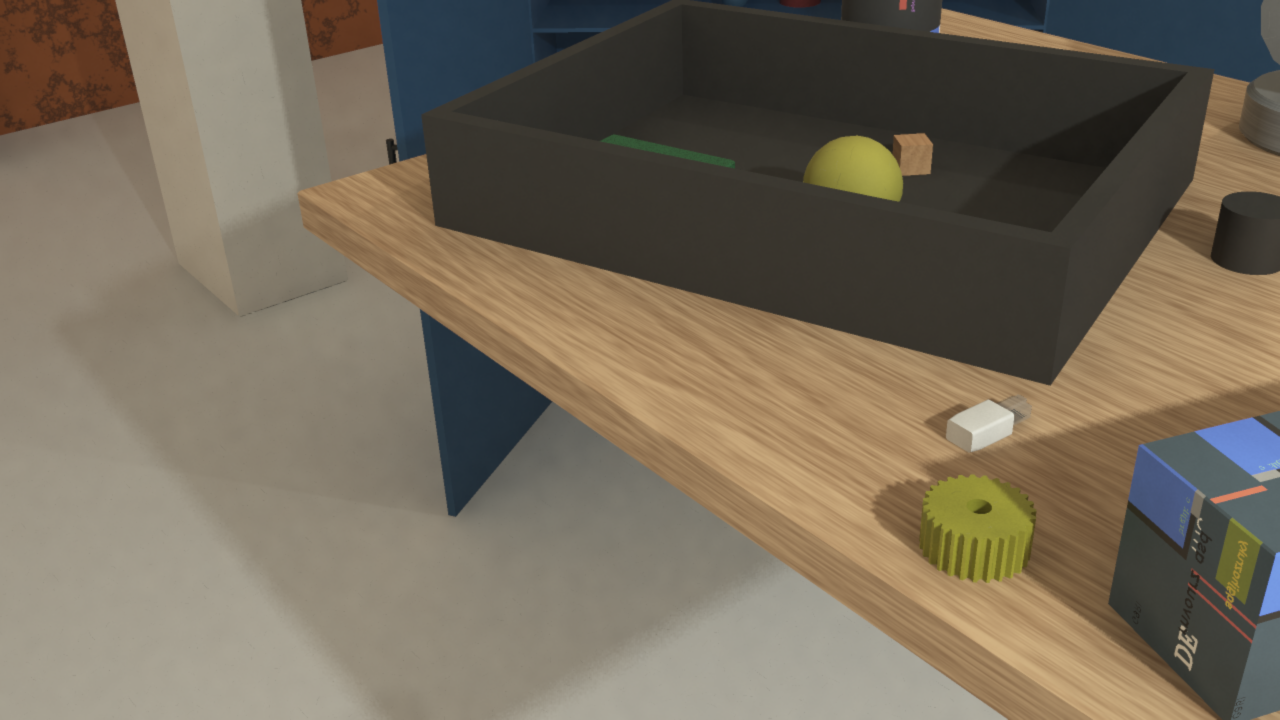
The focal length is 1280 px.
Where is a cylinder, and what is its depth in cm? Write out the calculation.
Location: (1248, 233)
Edges: (1245, 191), (1245, 273)
Apparent size = 273 - 191 = 82 px
Actual size ≈ 4.8 cm
Depth = focal length × actual size / apparent size = 1280 × 4.8 / 82 = 74.9 cm
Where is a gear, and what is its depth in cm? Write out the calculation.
Location: (977, 528)
Edges: (921, 523), (1033, 534)
Apparent size = √((1033 - 921)² + (534 - 523)²) = 113 px
Actual size ≈ 4.3 cm
Depth = focal length × actual size / apparent size = 1280 × 4.3 / 113 = 48.7 cm
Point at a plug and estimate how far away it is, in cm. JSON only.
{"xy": [987, 422], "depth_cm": 58.6}
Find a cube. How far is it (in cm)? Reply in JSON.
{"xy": [913, 153], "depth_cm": 85.8}
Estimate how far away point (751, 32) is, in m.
0.97
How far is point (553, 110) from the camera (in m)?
0.88
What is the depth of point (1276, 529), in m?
0.41
